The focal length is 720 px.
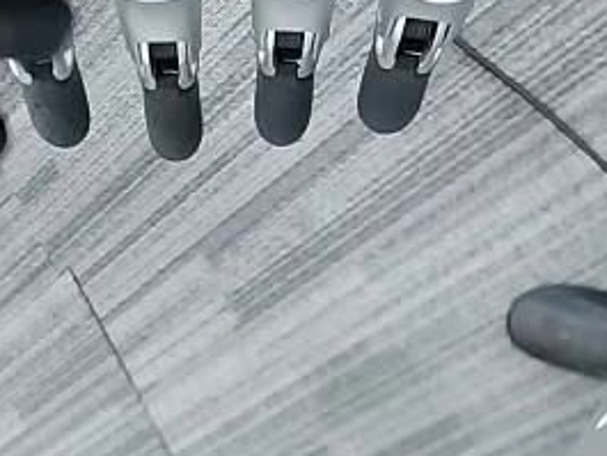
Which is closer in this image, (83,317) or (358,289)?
(358,289)

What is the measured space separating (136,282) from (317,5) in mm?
621

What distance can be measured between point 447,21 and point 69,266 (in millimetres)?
682

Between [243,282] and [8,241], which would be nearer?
[243,282]

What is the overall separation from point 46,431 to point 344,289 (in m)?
0.39

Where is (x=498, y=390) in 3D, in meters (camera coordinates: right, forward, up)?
(0.154, 0.630, -0.134)

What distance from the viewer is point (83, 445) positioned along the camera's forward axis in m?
0.77

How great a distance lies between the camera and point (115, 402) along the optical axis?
752mm

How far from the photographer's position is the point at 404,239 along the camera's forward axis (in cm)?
65.1

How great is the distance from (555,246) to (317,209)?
18.9 cm

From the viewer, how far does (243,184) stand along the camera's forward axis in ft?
2.29

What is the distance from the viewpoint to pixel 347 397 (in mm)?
669

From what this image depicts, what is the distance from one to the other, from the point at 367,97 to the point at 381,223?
48.0 centimetres

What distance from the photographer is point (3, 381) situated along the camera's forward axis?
0.81 metres

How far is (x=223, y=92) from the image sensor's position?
701mm

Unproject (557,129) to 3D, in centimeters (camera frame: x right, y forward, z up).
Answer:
(18.3, 61.1, 7.1)

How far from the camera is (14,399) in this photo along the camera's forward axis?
2.631 ft

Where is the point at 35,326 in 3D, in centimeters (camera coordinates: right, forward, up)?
(-30.7, 78.9, -11.2)

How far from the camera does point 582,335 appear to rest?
60.1 centimetres

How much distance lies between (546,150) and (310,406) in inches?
11.36
